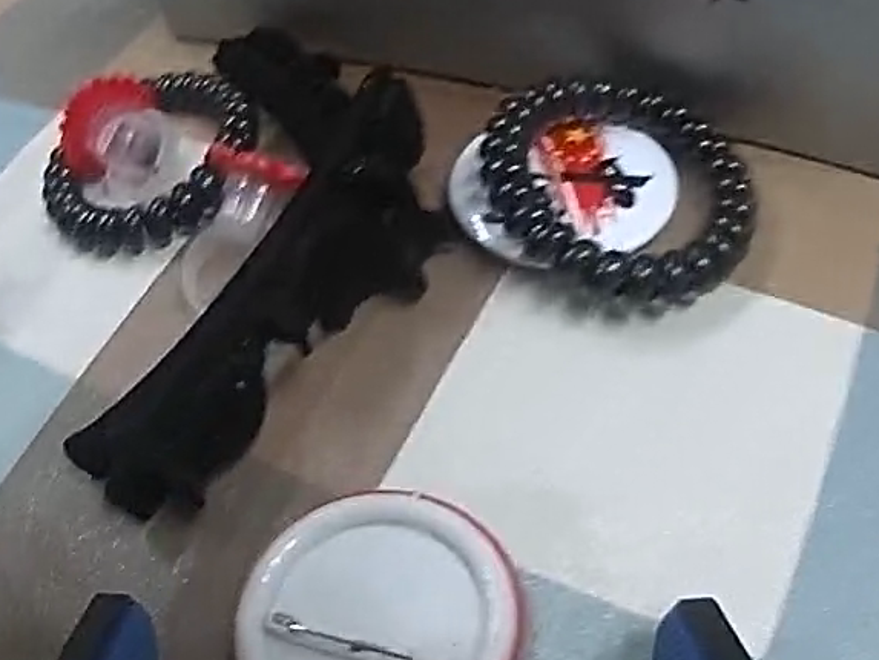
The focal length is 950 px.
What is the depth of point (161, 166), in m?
0.196
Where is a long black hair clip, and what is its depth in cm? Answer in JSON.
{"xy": [276, 298], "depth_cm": 15.2}
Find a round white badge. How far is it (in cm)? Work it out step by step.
Location: (376, 633)
Edges: (233, 629), (525, 629)
Span in pixels = 525 − 233 = 292 px
True span ≈ 4.2 cm
Distance = focal length × true span ÷ span in pixels = 950 × 4.2 ÷ 292 = 13.7 cm
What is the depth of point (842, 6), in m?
0.146
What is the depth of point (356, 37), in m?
0.208
